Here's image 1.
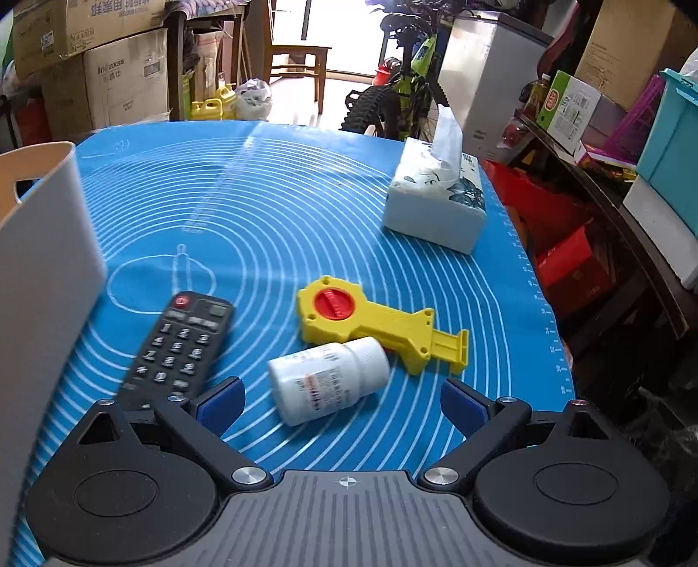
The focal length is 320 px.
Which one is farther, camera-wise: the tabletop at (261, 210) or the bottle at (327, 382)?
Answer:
tabletop
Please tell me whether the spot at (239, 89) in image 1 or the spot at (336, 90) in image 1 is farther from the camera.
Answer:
spot at (336, 90) in image 1
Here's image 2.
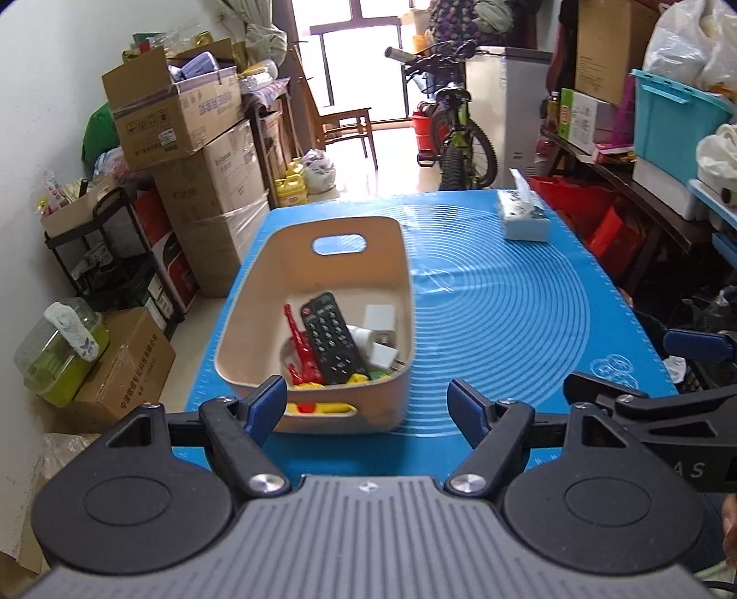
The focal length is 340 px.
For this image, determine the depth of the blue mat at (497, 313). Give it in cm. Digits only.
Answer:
48.1
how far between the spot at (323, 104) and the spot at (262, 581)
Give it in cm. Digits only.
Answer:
342.1
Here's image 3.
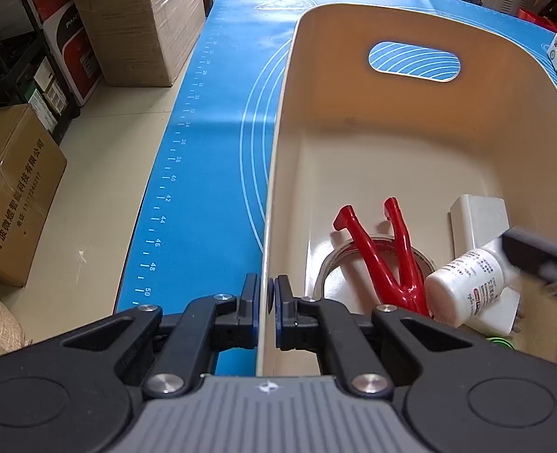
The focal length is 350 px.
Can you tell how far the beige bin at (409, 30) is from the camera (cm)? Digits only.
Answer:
22.0
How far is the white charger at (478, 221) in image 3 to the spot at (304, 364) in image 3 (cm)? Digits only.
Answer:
16.0
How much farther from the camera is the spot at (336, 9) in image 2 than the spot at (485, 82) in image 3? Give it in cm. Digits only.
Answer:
201.7
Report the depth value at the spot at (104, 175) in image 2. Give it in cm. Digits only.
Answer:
93.1
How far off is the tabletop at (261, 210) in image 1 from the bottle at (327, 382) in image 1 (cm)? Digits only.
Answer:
19.9
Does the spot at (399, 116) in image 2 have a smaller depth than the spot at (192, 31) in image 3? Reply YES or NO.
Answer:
NO
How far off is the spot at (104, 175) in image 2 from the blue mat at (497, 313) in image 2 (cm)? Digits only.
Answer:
135.1
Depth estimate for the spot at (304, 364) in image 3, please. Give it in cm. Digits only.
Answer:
19.4
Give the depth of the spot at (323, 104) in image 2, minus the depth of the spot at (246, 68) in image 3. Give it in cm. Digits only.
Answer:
250.8
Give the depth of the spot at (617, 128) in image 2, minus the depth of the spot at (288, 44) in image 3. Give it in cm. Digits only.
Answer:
43.3
